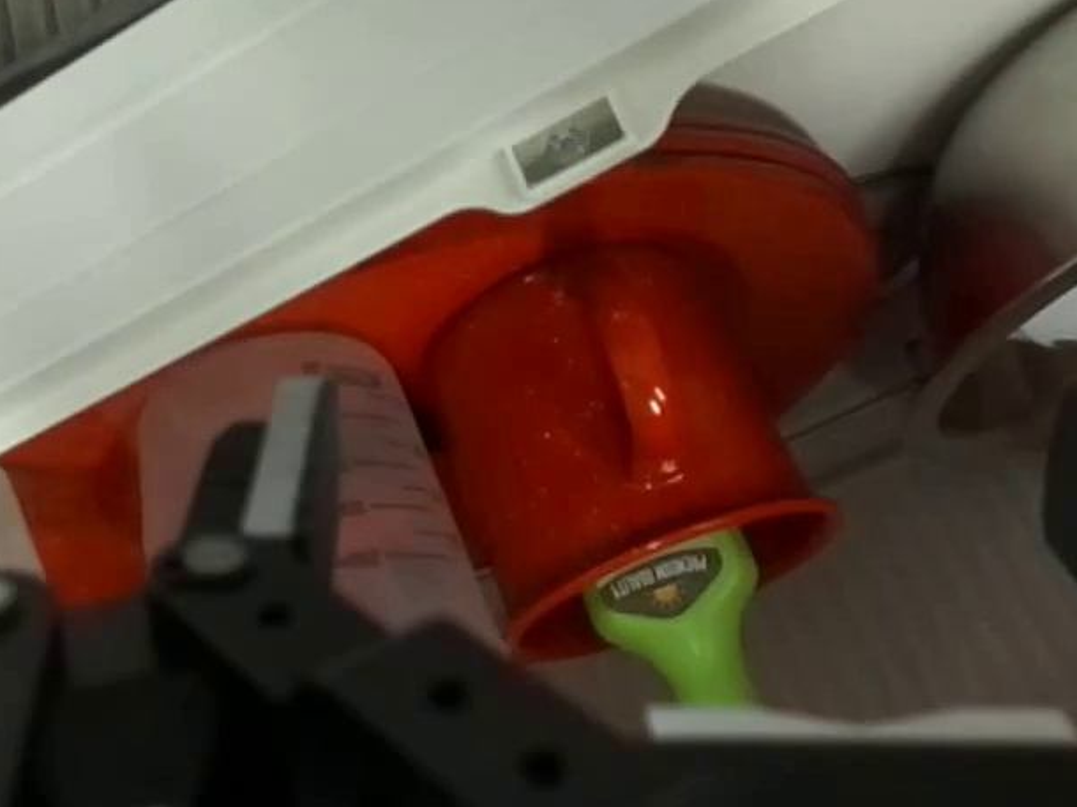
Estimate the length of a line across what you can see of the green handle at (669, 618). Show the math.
Actual size ≈ 3.9 cm
Edge pixels: (590, 618), (744, 618)
Size in pixels = 744 - 590 = 154 px
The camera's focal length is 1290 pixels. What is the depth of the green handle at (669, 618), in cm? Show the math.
Distance = focal length · actual size / size in pixels = 1290 · 3.9 / 154 = 32.7 cm
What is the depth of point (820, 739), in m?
0.10
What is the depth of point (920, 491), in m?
0.45
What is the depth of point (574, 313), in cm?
32.6
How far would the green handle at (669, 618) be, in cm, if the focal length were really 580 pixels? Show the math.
Distance = focal length · actual size / size in pixels = 580 · 3.9 / 154 = 14.7 cm
